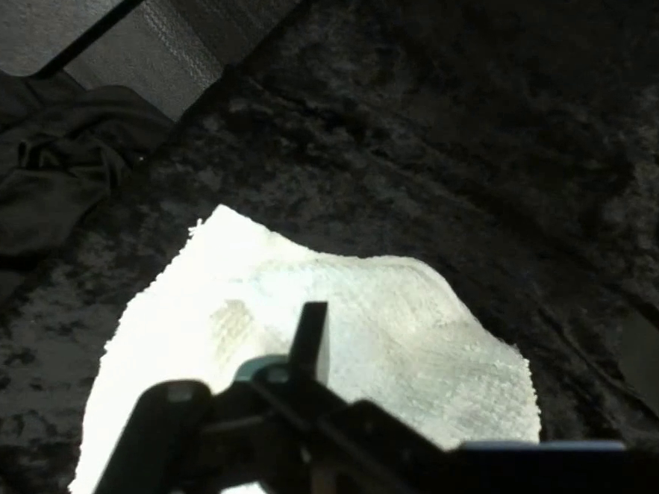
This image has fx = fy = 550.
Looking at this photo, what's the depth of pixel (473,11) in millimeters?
204 mm

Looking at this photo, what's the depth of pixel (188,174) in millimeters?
228 mm

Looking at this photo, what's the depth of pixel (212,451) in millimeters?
109 mm

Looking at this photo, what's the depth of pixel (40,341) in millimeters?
249 mm

